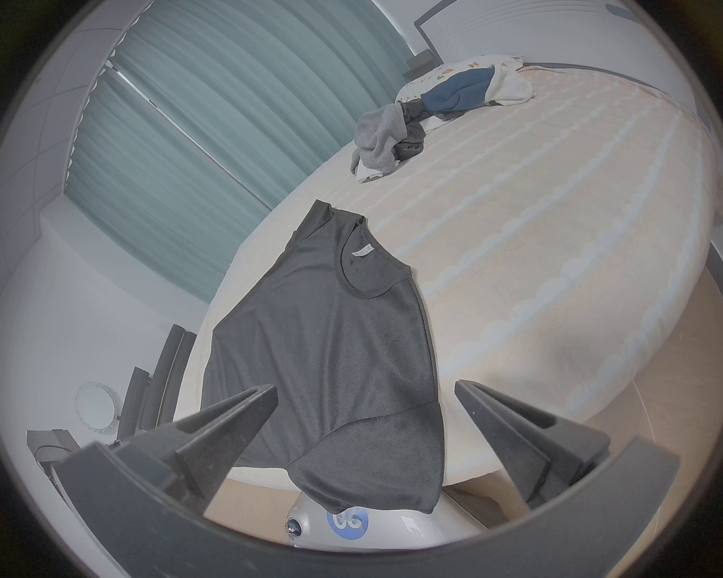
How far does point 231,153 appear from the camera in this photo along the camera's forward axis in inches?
45.96

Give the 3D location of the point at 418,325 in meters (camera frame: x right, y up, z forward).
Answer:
(0.054, -0.034, 0.176)

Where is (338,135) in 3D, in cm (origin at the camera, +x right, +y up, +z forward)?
(-17.7, 121.0, 128.2)

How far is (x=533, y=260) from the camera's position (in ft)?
0.445

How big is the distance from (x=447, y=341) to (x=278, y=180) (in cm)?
175.8

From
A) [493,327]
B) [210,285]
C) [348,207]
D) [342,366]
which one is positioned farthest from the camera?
[210,285]

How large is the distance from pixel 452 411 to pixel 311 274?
0.981 feet

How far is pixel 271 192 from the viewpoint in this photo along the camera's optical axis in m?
1.477

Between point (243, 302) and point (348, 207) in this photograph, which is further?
point (243, 302)

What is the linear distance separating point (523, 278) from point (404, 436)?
6.42 inches

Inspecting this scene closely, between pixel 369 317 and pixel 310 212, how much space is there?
1.187 ft

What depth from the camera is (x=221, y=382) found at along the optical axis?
361 millimetres

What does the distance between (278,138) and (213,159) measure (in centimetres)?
56.3

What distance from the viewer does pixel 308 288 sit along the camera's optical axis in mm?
332

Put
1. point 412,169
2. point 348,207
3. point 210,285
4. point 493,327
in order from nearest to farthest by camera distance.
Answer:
1. point 493,327
2. point 412,169
3. point 348,207
4. point 210,285

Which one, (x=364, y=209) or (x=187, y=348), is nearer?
(x=364, y=209)

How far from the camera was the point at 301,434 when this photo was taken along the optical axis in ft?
0.598

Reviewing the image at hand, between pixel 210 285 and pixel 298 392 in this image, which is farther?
pixel 210 285

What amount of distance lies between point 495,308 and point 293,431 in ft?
0.811

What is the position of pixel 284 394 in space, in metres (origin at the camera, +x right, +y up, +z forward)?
(-0.102, -0.141, 0.230)

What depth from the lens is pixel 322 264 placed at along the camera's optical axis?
34.2cm

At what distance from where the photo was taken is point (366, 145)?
1.295ft

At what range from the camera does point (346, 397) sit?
0.178 metres
